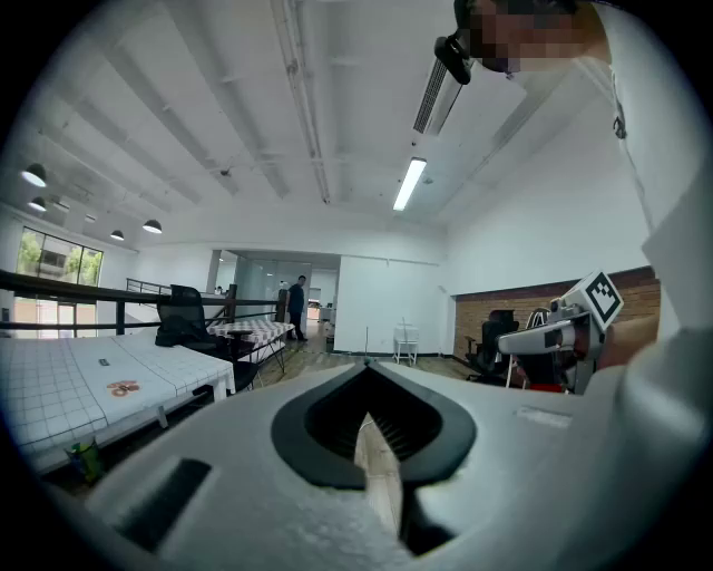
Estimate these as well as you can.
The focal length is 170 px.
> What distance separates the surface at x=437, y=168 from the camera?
2.41 m
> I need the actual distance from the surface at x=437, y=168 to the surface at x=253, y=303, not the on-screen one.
3.69 m
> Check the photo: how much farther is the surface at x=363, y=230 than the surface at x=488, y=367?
2.06 m
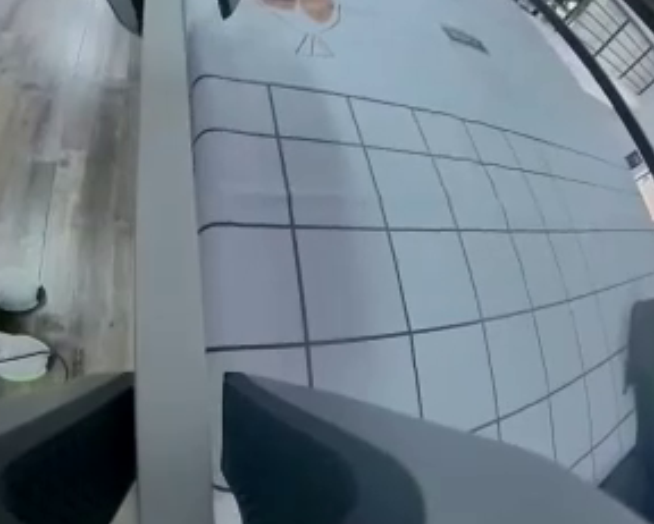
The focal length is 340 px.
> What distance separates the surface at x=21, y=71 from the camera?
0.80 m
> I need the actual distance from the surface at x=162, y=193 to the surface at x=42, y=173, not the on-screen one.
1.06 m
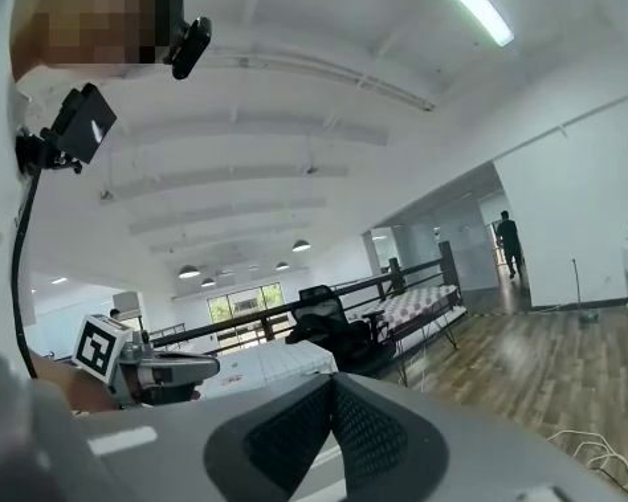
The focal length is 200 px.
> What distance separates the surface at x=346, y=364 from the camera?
1.30 m
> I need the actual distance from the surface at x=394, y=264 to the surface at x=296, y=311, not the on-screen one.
3.13 m
